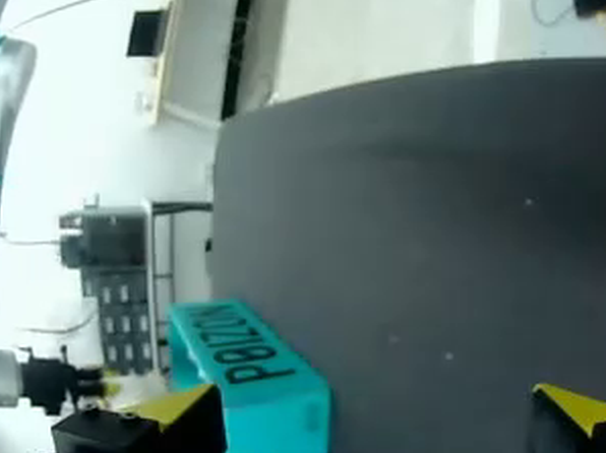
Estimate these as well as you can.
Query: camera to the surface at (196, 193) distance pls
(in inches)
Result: 129.1 in.
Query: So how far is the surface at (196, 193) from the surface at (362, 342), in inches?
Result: 116.2 in.
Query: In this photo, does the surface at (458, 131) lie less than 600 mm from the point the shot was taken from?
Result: Yes.
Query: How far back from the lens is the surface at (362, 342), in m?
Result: 0.495 m.
